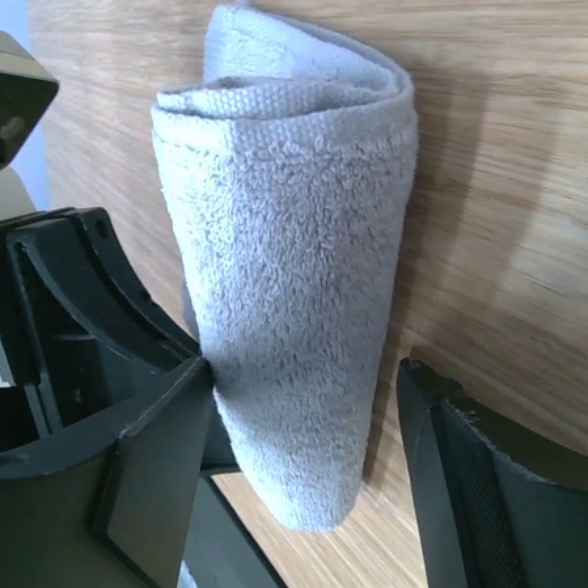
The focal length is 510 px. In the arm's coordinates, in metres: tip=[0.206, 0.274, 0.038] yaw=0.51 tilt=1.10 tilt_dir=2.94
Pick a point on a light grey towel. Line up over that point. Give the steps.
Light grey towel: at (286, 156)
Spot straight below the gripper: (376, 358)
Error right in the picture ~ 0.026 m (measured in the arm's xy plane; from this camera angle, the point appears left of the landing spot)
Error up in the picture ~ 0.060 m
Picture right, in the arm's axes = (cos(yaw), sin(yaw)) = (cos(0.51), sin(0.51)) = (0.873, 0.488)
Picture up, in the arm's axes = (-sin(yaw), cos(yaw)) = (-0.488, 0.873)
Move = error right * picture right + error up * picture up = 0.026 * (0.873, 0.488) + 0.060 * (-0.488, 0.873) = (-0.007, 0.065) m
Goal = tip + move = (0.206, 0.274) + (-0.007, 0.065) = (0.199, 0.339) m
Distance to move = sqrt((-0.007)**2 + 0.065**2) = 0.065 m
Lined up to begin with (within 0.02 m)? 0.065 >= 0.02, so no
